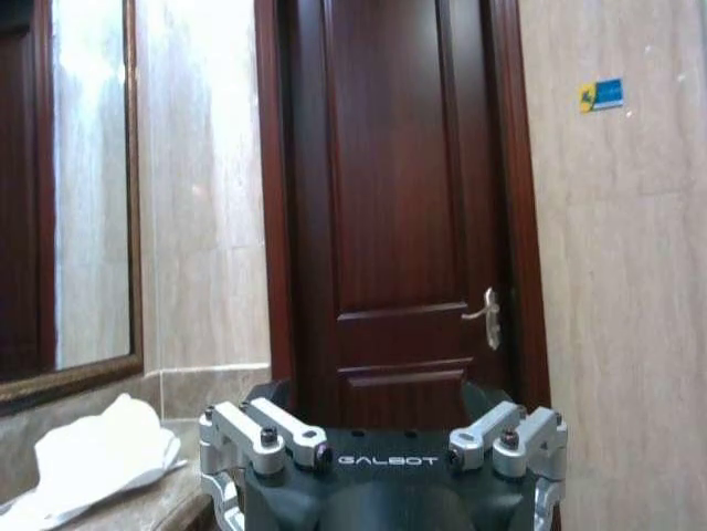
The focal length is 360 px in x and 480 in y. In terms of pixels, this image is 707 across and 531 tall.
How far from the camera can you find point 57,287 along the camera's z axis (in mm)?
1216

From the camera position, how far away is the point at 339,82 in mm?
1248

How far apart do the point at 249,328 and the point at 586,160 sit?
108.4 cm

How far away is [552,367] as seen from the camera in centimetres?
103.6

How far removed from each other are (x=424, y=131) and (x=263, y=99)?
0.53 m

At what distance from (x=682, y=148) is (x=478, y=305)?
25.53 inches

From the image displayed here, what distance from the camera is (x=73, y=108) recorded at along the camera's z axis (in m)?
1.26

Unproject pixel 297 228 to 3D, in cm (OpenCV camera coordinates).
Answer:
(-20.4, -10.4, 123.3)

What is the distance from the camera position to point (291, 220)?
117.8cm

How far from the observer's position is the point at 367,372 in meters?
1.20

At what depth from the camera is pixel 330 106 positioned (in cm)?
124.7

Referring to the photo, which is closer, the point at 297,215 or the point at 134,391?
the point at 134,391

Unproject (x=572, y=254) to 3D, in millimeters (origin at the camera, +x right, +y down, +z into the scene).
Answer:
(623, -31, 1041)

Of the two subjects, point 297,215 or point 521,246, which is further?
point 297,215

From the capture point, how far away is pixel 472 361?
1.16 metres

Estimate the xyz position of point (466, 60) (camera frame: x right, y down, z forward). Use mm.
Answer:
(362, -519, 1196)

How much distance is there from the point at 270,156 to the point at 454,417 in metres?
0.86

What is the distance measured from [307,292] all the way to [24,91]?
1.20m

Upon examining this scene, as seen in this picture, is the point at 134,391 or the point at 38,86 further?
the point at 38,86

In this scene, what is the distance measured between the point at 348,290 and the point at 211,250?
1.504 feet

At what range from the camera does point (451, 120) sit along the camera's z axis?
3.926ft
